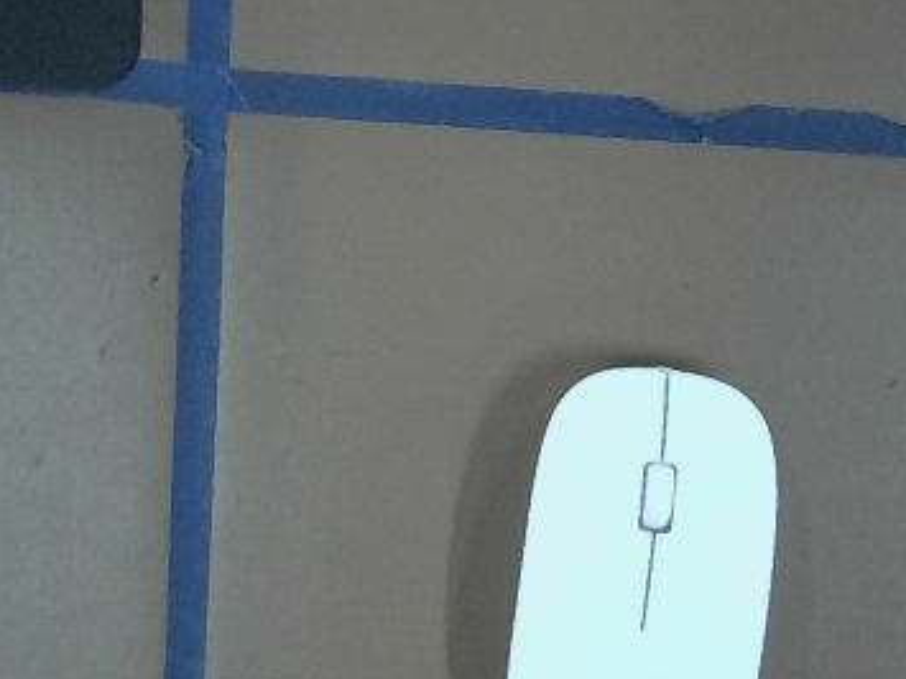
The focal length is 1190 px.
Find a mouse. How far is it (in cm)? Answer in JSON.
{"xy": [644, 573], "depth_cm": 26.8}
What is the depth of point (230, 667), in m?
0.284
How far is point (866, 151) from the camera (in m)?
0.269
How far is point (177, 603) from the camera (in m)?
0.281
